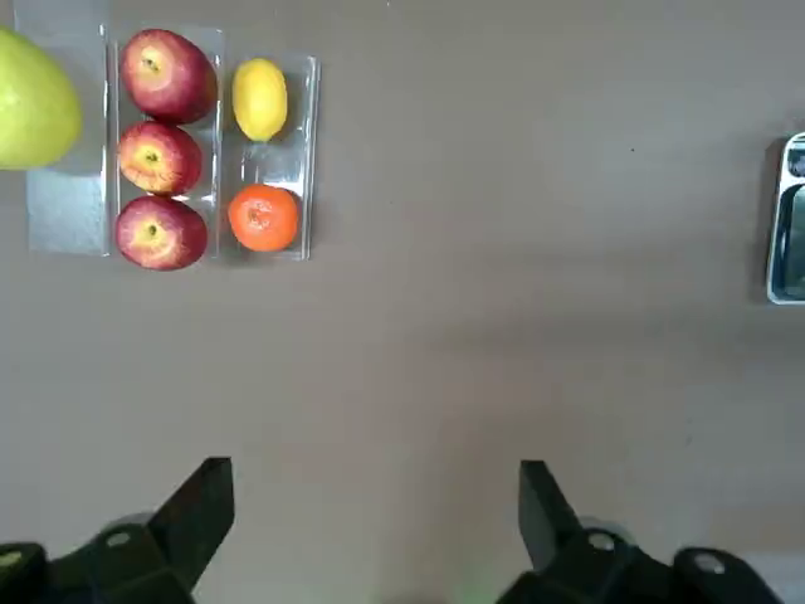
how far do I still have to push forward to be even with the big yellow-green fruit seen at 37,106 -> 25.1 centimetres
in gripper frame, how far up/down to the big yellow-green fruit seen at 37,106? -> 18.2 centimetres up
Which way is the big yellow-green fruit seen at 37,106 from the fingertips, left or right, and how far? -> 29.0 centimetres to the left
